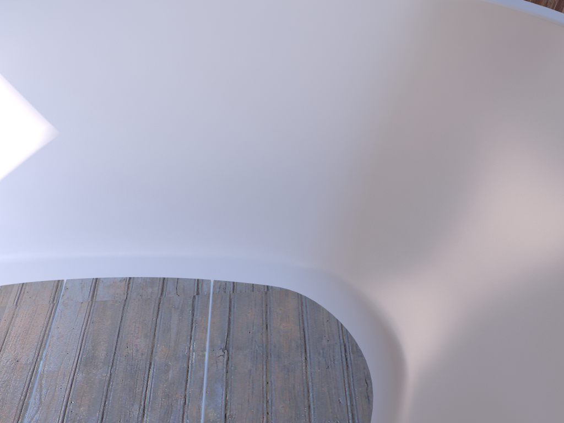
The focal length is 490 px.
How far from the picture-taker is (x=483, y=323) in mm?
911

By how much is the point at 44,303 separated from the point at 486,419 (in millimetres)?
1045

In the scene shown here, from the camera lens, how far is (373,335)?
1.12 metres

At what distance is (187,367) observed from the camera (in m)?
1.11

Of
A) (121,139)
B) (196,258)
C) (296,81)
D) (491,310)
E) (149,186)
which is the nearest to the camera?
(491,310)

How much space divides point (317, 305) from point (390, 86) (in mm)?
547

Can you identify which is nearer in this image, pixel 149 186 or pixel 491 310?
pixel 491 310

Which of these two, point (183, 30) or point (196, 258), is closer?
point (183, 30)

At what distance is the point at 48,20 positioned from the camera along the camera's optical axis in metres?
0.94

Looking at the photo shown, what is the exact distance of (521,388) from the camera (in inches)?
31.0

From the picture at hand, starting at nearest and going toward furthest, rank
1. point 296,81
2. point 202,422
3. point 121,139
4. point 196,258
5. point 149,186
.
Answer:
point 296,81 → point 202,422 → point 121,139 → point 149,186 → point 196,258

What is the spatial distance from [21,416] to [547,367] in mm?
1051

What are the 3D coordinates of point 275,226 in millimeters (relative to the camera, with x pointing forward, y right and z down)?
(1201, -17, 37)

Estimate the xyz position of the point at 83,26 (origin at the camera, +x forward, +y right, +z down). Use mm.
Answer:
(949, -385, -360)

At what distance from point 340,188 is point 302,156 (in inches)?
4.4

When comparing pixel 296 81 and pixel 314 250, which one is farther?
pixel 314 250

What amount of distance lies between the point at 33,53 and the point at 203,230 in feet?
1.77

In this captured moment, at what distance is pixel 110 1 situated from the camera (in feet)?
3.01

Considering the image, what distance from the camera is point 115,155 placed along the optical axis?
3.73 feet

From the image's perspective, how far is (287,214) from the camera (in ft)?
3.86

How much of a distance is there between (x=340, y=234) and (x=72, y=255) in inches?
27.9

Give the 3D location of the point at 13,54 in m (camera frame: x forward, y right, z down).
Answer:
(0.99, -0.54, -0.32)

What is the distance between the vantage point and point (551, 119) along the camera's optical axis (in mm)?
776
